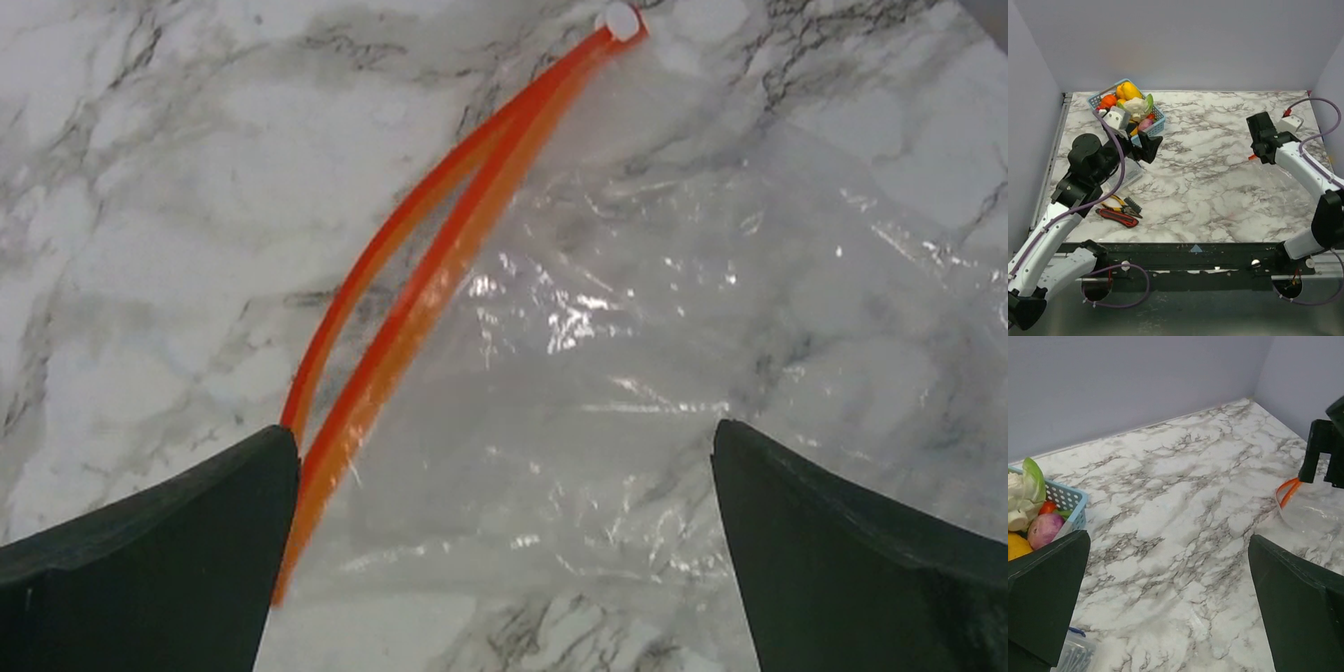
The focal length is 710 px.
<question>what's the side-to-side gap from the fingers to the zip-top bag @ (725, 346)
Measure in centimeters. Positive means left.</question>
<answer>-8.6</answer>
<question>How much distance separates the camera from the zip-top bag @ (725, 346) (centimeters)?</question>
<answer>28.9</answer>
